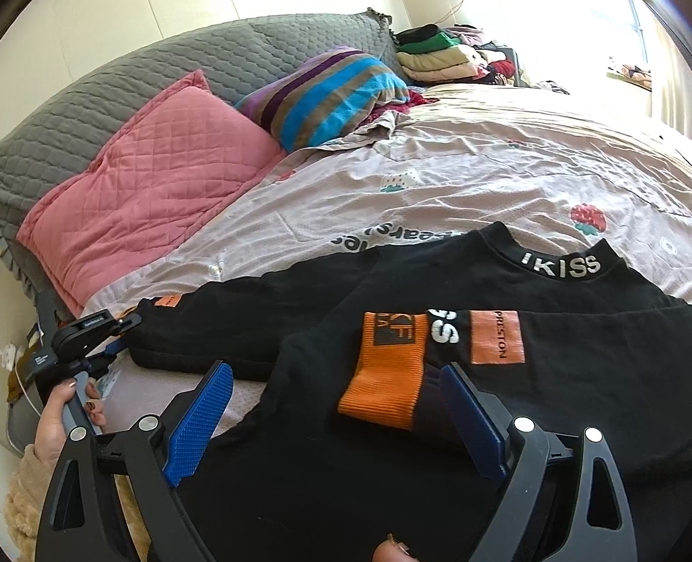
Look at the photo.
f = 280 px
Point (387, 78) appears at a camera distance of 29.2 in.
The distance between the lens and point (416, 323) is 8.0 in.
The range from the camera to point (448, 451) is 5.3 in.
